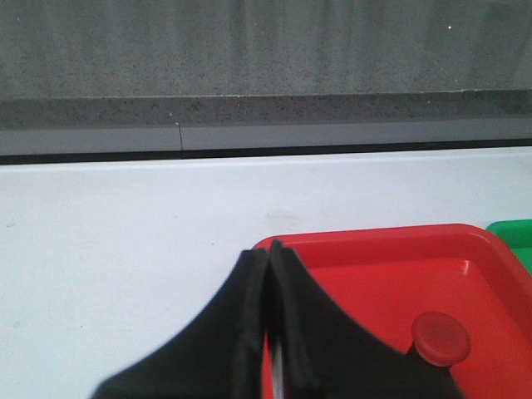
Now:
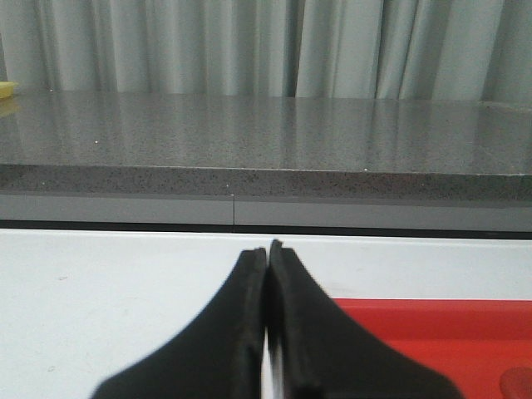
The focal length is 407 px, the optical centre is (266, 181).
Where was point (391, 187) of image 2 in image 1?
[338, 108]
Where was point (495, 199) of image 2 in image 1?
[435, 115]
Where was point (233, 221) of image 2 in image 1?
[181, 147]
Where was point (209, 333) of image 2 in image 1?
on the gripper
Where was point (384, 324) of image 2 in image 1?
[324, 254]
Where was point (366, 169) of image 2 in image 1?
[314, 88]
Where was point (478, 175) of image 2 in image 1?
[422, 93]
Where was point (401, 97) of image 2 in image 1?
out of view
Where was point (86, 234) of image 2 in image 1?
[27, 170]
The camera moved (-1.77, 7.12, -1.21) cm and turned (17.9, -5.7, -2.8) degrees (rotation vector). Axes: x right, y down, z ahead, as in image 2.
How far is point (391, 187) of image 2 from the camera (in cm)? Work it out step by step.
In image 1: (338, 108)
Lens distortion: small
Without the rotation = (338, 108) rotated by (-17.9, 5.7, 2.8) degrees = (381, 241)
Shift in y = 241 - 187 = 54 px
Pixels from centre = 241 - 181 = 60 px
Depth = (focal length * move down - pixels from centre * move ahead) / shift = (407 * 7.12 - 60 * (-1.21)) / 54 = (2897.84 - (-72.6)) / 54 = 2970.44 / 54 = 55.0 cm
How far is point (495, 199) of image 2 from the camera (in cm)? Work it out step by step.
In image 1: (435, 115)
Lens distortion: small
Without the rotation = (435, 115) rotated by (-17.9, 5.7, 2.8) degrees = (485, 253)
Shift in y = 253 - 199 = 54 px
Pixels from centre = 253 - 181 = 72 px
Depth = (focal length * move down - pixels from centre * move ahead) / shift = (407 * 7.12 - 72 * (-1.21)) / 54 = (2897.84 - (-87.12)) / 54 = 2984.96 / 54 = 55.3 cm
